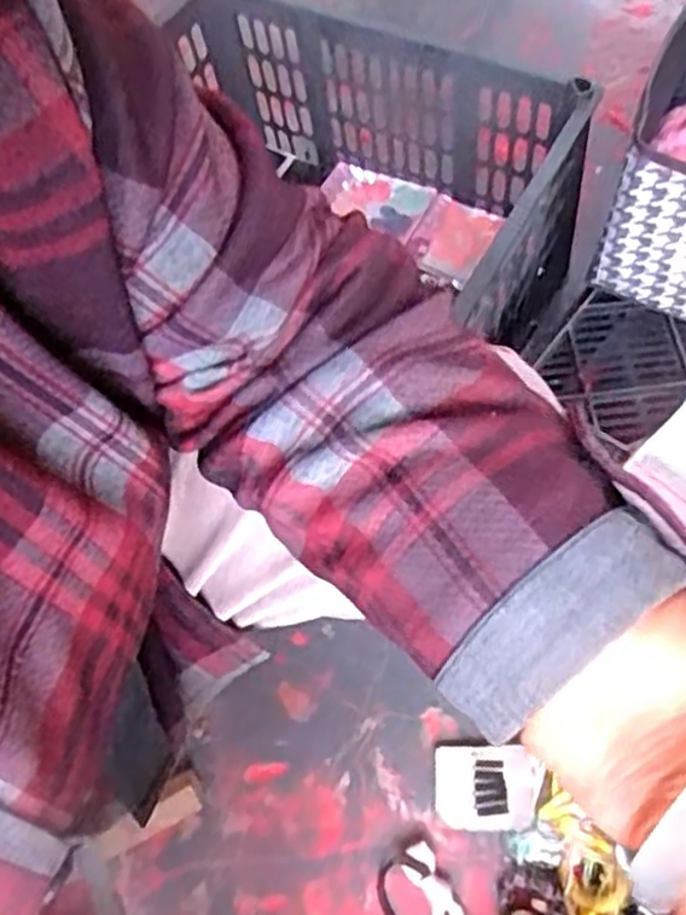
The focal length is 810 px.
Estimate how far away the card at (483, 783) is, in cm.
67.7
